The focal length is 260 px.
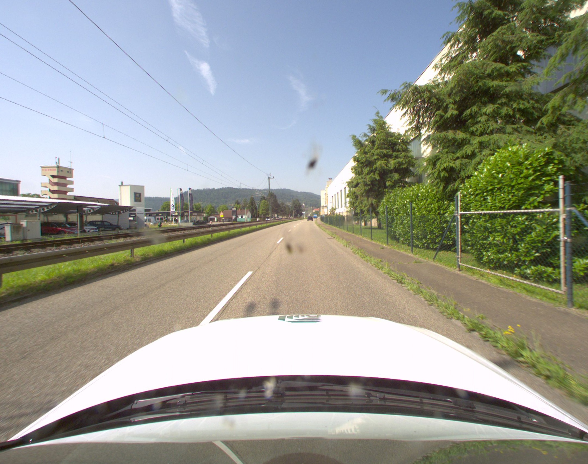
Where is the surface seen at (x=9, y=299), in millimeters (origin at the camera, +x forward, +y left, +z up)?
(4829, 5083, -1176)

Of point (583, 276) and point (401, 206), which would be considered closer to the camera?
point (583, 276)

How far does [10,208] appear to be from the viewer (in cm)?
2576

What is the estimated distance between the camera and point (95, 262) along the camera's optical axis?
773 cm

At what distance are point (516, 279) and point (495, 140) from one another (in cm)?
377

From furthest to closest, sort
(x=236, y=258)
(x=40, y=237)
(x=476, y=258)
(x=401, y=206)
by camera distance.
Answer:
(x=40, y=237), (x=401, y=206), (x=236, y=258), (x=476, y=258)

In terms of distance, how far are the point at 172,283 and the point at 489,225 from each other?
7502mm

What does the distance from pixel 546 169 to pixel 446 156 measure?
8.12ft

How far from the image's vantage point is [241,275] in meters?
7.07

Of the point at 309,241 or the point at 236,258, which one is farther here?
the point at 309,241

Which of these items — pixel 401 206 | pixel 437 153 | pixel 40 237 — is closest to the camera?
pixel 437 153

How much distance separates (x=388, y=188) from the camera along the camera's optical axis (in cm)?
1767

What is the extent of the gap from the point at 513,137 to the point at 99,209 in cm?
4425

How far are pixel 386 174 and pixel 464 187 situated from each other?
1179cm

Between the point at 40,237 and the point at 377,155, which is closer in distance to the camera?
the point at 40,237

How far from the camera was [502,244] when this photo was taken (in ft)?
19.6

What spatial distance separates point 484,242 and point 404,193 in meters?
5.16

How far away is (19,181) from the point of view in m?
40.0

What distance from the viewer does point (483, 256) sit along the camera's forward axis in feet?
22.0

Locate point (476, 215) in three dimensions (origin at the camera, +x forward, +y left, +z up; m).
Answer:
(6.50, -4.53, 0.42)

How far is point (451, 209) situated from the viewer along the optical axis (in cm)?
726

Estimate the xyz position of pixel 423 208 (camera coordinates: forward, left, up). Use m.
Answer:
(9.62, -4.78, 0.86)

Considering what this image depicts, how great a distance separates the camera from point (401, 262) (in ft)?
25.9
